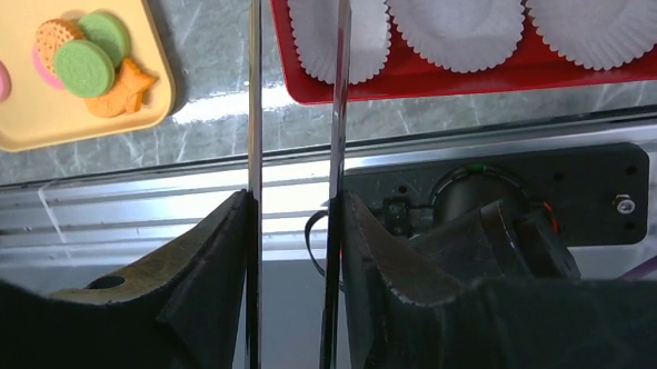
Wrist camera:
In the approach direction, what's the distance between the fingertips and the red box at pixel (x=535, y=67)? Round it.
0.12 m

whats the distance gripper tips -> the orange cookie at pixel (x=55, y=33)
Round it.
0.28 m

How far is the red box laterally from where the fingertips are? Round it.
right: 0.14 m

